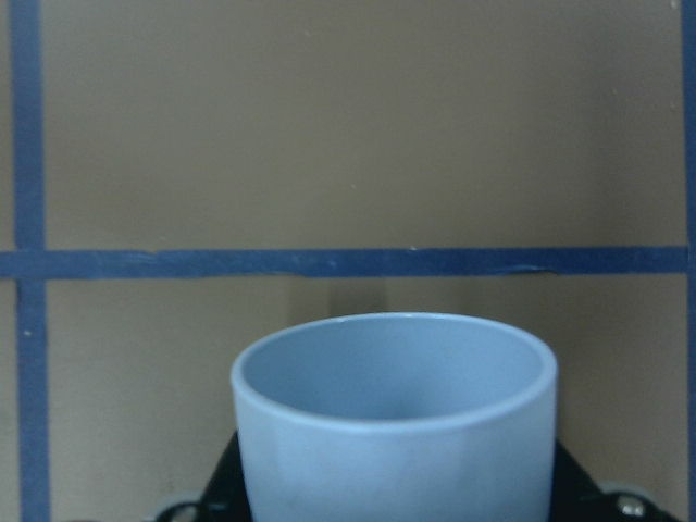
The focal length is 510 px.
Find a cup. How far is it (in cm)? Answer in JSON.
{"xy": [395, 401], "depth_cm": 16.4}
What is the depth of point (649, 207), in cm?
18.4
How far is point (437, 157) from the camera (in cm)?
17.9
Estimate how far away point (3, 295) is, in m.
0.17
